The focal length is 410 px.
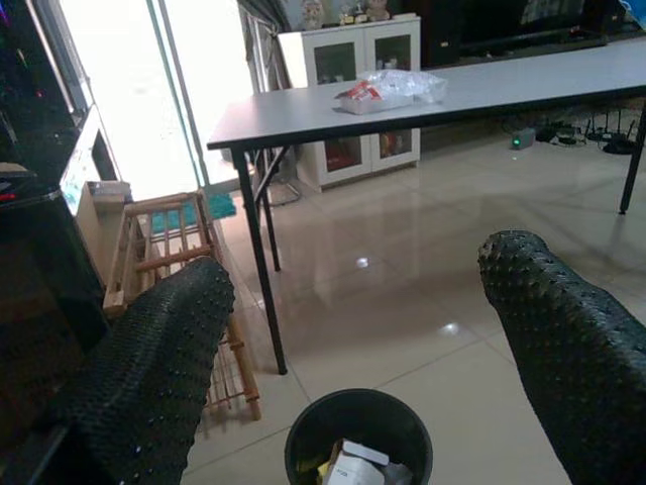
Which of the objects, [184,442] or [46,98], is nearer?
[184,442]

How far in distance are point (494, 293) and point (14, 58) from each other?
4.429ft

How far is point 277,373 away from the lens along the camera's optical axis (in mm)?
1168

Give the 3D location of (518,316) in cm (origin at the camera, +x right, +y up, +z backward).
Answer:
(3.8, -1.5, -8.3)

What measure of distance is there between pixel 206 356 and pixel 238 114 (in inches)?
42.39

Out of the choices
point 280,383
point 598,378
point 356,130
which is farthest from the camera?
point 280,383

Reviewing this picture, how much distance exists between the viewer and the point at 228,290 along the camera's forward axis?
0.10 meters

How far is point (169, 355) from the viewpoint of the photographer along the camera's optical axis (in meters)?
0.07

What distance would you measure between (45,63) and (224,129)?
0.55 m

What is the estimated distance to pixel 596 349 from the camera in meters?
0.06

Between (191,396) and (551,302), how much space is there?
0.224ft

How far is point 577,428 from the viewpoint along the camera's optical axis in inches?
2.62

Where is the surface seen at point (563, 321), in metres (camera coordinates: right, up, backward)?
(0.041, -0.014, -0.071)

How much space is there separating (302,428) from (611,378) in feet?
2.52

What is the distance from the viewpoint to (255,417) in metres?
1.03

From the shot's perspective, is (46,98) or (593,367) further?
(46,98)

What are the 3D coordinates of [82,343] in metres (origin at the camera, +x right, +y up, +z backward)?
(-0.489, -0.202, -0.814)

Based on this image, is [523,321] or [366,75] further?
[366,75]

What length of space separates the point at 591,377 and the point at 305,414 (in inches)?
29.65

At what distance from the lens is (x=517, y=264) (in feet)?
0.28

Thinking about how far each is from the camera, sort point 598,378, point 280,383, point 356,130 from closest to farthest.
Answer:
point 598,378 → point 356,130 → point 280,383

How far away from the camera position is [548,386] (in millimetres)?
73

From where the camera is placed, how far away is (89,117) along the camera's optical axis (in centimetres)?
139.0
